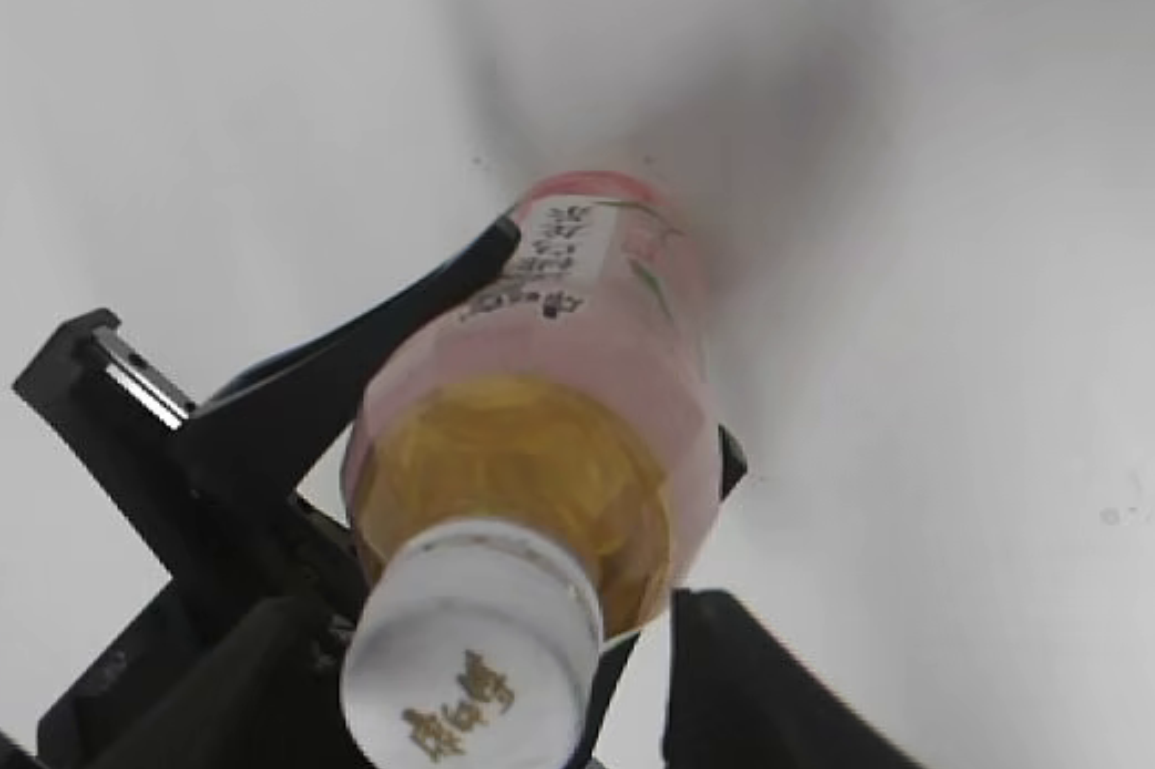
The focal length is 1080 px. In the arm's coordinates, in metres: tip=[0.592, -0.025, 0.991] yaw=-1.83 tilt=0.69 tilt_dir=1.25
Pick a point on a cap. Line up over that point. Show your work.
Cap: at (468, 663)
Going straight down, the gripper lands at: (564, 625)
Gap right in the picture ≈ -0.007 m
Gap up in the picture ≈ -0.004 m
Picture right, in the arm's axes = (cos(yaw), sin(yaw)) = (cos(-1.83), sin(-1.83)) = (-0.256, -0.967)
Picture up, in the arm's axes = (-sin(yaw), cos(yaw)) = (0.967, -0.256)
Move = gap right × picture right + gap up × picture up = -0.007 × (-0.256, -0.967) + (-0.004) × (0.967, -0.256) = (-0.002, 0.008) m
Target = tip + move = (0.592, -0.025) + (-0.002, 0.008) = (0.590, -0.017) m
Length of the move = √((-0.002)² + 0.008²) = 0.008 m
Lined up before moving (within 0.02 m)? 0.008 < 0.02, so yes
